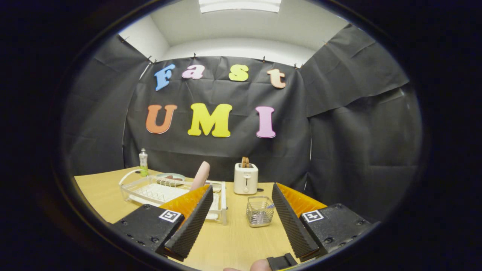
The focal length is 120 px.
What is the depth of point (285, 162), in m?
0.96
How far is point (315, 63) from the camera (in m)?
0.78
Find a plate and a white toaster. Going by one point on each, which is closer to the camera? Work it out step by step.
Plate: at (170, 177), depth ≈ 65.2 cm
White toaster: at (246, 178), depth ≈ 55.7 cm
Depths: 55.7 < 65.2
Closer: white toaster
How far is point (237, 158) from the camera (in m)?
0.91
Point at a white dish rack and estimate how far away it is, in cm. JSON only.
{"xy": [150, 190], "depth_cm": 38.4}
